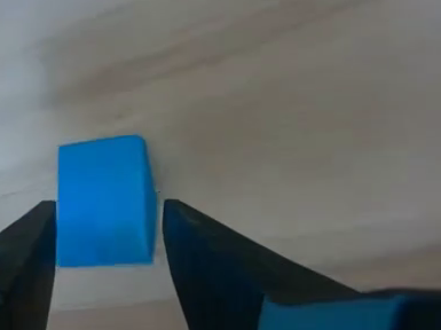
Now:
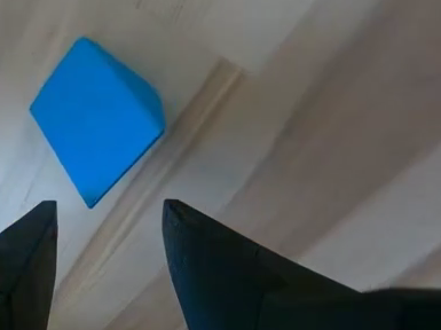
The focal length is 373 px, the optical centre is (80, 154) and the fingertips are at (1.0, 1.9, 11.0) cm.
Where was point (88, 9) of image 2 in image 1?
[162, 123]
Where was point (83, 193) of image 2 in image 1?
[61, 253]
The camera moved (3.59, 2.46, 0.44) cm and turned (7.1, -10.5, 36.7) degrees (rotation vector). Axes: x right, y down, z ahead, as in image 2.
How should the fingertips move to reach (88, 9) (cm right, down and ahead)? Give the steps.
In image 1: (162, 123)
Lens distortion: small
Corrected for the turn = (162, 123) rotated by (-7.1, 10.5, -36.7) degrees = (209, 99)
Shift in x = 209 - 88 = 121 px
Pixels from centre = 209 - 80 = 129 px
Depth = (focal length × move right - pixels from centre × move ahead) / shift = (373 × 3.59 - 129 × 0.44) / 121 = (1339.07 - 56.76) / 121 = 1282.31 / 121 = 10.6 cm
Right of the camera = (x - centre x) × depth / focal length = (88 - 80) × 10.6 / 373 = 0.2 cm
Down from the camera = (y - centre y) × depth / focal length = (9 - 154) × 10.6 / 373 = -4.1 cm
Offset = (right, down, depth) - fingertips = (0.2, -4.1, 10.6) - (1.0, 1.9, 11.0) = (-0.8, -6.0, -0.4) cm
Would the fingertips close on that exact spot? no
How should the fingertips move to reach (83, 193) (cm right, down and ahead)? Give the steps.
In image 1: (61, 253)
Lens distortion: small
Corrected for the turn = (61, 253) rotated by (-7.1, 10.5, -36.7) degrees = (208, 273)
Shift in x = 208 - 83 = 125 px
Pixels from centre = 208 - 80 = 128 px
Depth = (focal length × move right - pixels from centre × move ahead) / shift = (373 × 3.59 - 128 × 0.44) / 125 = (1339.07 - 56.32) / 125 = 1282.75 / 125 = 10.3 cm
Right of the camera = (x - centre x) × depth / focal length = (83 - 80) × 10.3 / 373 = 0.1 cm
Down from the camera = (y - centre y) × depth / focal length = (193 - 154) × 10.3 / 373 = 1.1 cm
Offset = (right, down, depth) - fingertips = (0.1, 1.1, 10.3) - (1.0, 1.9, 11.0) = (-0.9, -0.8, -0.7) cm
Would the fingertips close on that exact spot? maybe
